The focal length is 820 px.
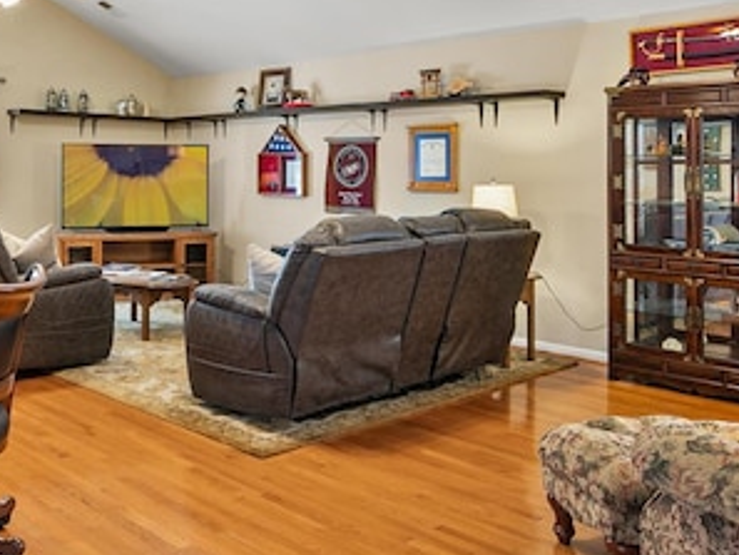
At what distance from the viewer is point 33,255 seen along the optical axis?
5.30 m

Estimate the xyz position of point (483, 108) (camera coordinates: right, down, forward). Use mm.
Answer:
(865, -1334, 6523)

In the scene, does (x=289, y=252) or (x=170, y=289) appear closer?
(x=289, y=252)

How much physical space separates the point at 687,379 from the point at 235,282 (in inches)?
175

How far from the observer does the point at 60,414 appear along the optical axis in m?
4.25

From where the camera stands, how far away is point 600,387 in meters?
5.45

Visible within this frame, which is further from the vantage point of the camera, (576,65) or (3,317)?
(576,65)

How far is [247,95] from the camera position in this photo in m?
8.11

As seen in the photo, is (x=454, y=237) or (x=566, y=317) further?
(x=566, y=317)

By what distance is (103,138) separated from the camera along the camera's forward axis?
8.17 metres

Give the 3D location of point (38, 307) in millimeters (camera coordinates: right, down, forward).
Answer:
(-2026, 187, 4853)

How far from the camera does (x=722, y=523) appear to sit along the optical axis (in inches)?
88.2

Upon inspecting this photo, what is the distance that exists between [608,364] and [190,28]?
4683 mm

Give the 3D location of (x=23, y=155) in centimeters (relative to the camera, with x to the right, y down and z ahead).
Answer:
(-337, -118, 756)

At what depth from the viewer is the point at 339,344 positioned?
4322 mm

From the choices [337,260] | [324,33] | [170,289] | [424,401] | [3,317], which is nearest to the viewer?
[3,317]

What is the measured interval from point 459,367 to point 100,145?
4.36m

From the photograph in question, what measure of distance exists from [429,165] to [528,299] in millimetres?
1522

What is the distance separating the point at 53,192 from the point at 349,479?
5.49m

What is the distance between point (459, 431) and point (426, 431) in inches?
6.4

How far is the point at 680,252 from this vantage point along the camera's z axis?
5.43m

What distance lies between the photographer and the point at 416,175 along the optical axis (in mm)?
6985

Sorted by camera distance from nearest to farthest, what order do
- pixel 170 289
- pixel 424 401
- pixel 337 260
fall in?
pixel 337 260, pixel 424 401, pixel 170 289
